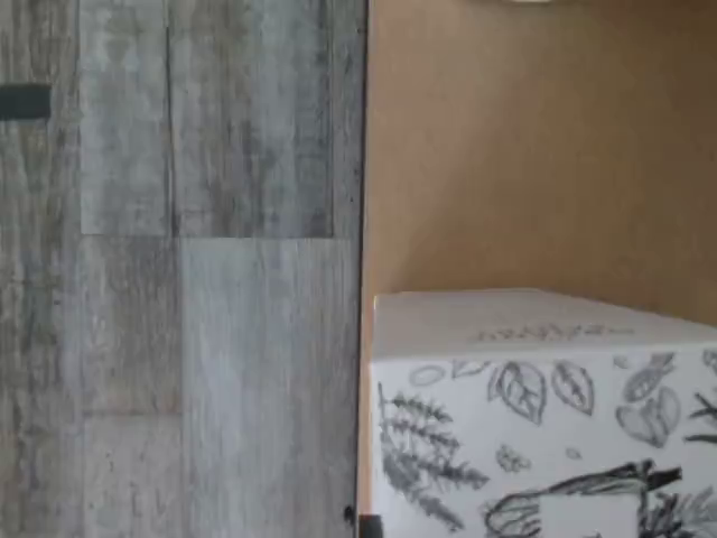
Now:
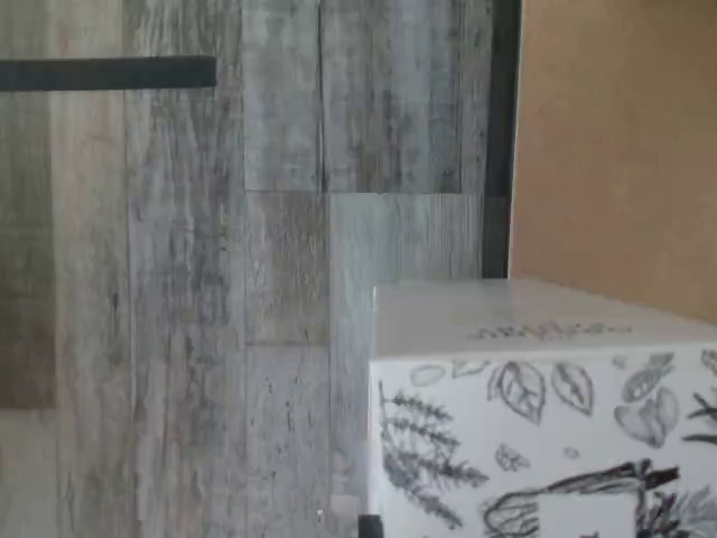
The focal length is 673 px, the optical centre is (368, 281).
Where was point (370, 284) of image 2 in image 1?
[229, 341]
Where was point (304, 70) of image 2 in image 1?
[150, 98]
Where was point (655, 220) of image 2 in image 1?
[531, 270]
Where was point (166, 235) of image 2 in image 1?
out of view
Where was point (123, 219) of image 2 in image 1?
out of view
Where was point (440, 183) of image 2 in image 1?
[310, 226]
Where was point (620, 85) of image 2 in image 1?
[482, 112]
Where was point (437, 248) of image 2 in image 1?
[307, 300]
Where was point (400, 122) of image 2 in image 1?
[262, 158]
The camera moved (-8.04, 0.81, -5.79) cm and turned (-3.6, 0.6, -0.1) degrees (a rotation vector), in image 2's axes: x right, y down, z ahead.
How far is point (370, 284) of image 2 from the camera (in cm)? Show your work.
Match in image 1: (229, 341)
Lens distortion: small
Without the rotation = (229, 341) rotated by (3.6, -0.6, 0.1) degrees = (222, 298)
Shift in x = 222 - 370 = -148 px
Pixels from centre = 222 - 368 = -146 px
Depth = (focal length · move right - pixels from centre · move ahead) / shift = (673 · (-8.04) - (-146) · (-5.79)) / (-148) = (-5410.92 - 845.34) / (-148) = -6256.26 / (-148) = 42.3 cm
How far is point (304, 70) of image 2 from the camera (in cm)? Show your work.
Match in image 1: (150, 98)
Lens distortion: small
Without the rotation = (150, 98) rotated by (3.6, -0.6, 0.1) degrees = (138, 51)
Shift in x = 138 - 304 = -166 px
Pixels from centre = 138 - 368 = -230 px
Depth = (focal length · move right - pixels from centre · move ahead) / shift = (673 · (-8.04) - (-230) · (-5.79)) / (-166) = (-5410.92 - 1331.7) / (-166) = -6742.62 / (-166) = 40.6 cm
